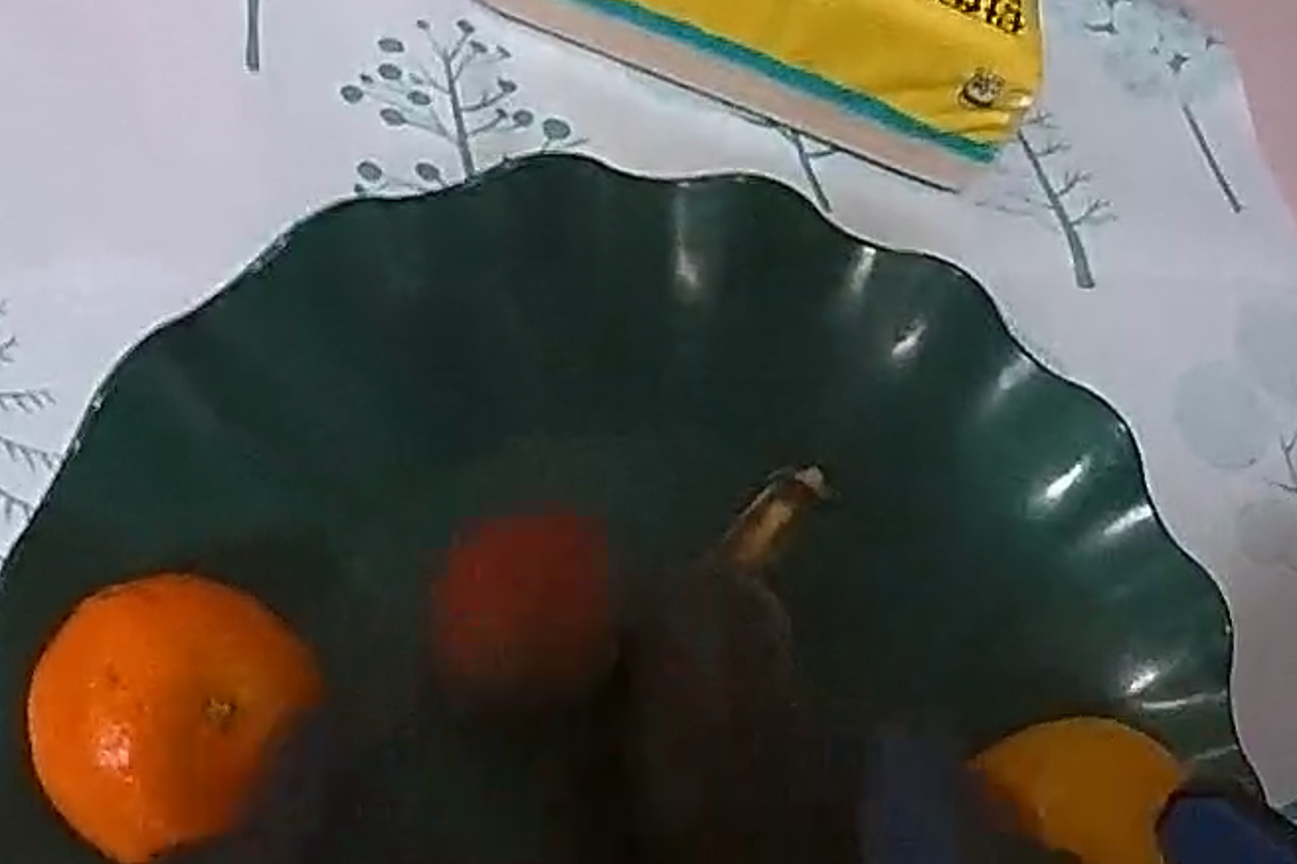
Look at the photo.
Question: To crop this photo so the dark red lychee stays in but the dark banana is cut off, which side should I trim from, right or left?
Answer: right

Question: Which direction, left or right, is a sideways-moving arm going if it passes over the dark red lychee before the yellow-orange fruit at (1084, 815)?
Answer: right

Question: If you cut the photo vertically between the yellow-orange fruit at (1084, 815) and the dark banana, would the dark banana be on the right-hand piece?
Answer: no

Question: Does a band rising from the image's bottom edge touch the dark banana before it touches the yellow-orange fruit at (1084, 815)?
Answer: no

